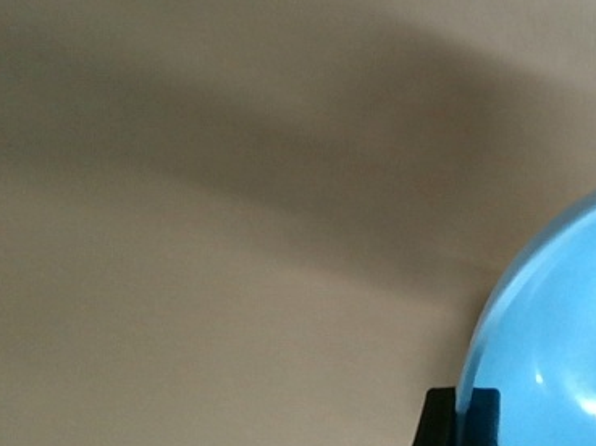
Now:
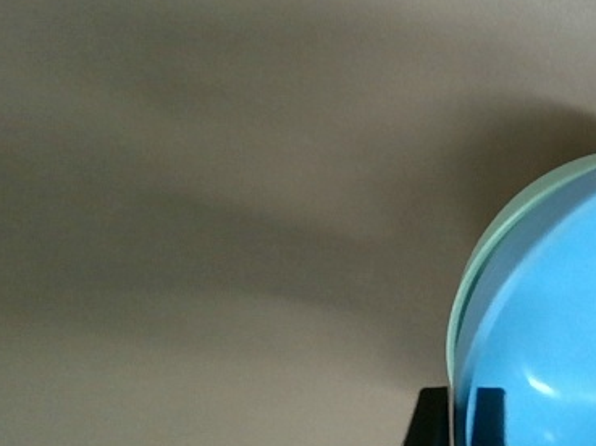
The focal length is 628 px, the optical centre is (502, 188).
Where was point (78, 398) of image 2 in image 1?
[202, 440]
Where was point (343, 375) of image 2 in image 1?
[380, 430]
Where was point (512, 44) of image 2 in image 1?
[508, 237]
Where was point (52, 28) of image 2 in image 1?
[222, 224]
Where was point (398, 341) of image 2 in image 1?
[418, 409]
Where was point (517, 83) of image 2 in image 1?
[510, 259]
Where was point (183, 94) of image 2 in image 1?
[298, 262]
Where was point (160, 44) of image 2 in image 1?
[288, 234]
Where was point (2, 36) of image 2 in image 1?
[191, 228]
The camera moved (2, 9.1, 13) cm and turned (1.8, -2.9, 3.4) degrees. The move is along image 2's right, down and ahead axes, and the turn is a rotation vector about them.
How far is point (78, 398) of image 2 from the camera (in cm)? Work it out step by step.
In image 1: (202, 440)
Lens distortion: small
Corrected for the turn = (202, 440) rotated by (-1.8, 2.9, -3.4) degrees = (252, 474)
Parallax in x = 252 - 78 = 174 px
Pixels from centre = 252 - 502 = -250 px
Depth = (focal length * move right - pixels from centre * move ahead) / parallax = (628 * 2 - (-250) * 13) / 174 = (1256 - (-3250)) / 174 = 4506 / 174 = 25.9 cm
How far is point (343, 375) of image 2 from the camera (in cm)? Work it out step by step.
In image 1: (380, 430)
Lens distortion: small
Corrected for the turn = (380, 430) rotated by (-1.8, 2.9, -3.4) degrees = (426, 457)
Parallax in x = 426 - 343 = 83 px
Pixels from centre = 426 - 502 = -76 px
Depth = (focal length * move right - pixels from centre * move ahead) / parallax = (628 * 2 - (-76) * 13) / 83 = (1256 - (-988)) / 83 = 2244 / 83 = 27.0 cm
